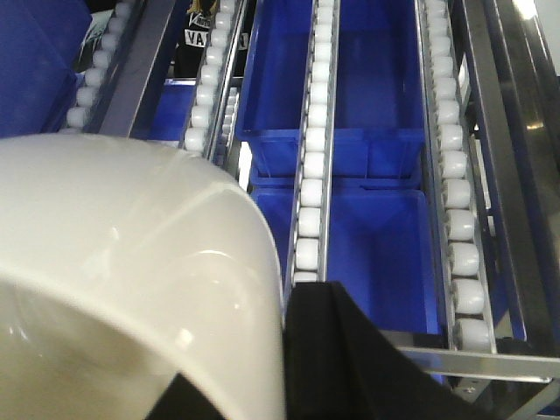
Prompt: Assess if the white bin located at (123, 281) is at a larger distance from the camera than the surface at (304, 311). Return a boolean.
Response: false

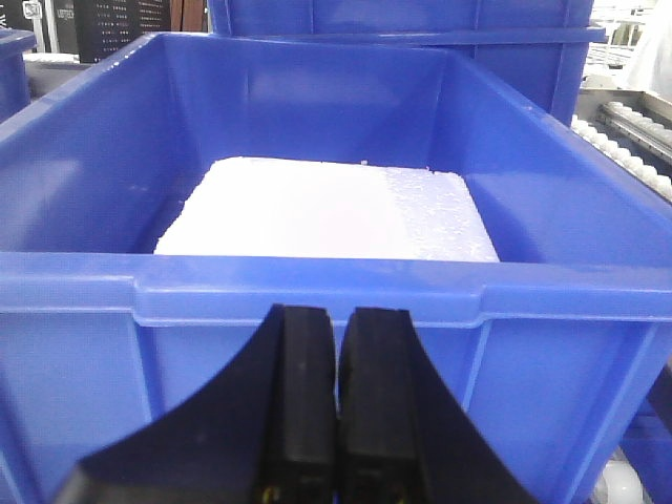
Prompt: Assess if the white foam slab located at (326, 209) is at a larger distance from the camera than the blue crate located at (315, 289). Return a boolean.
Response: true

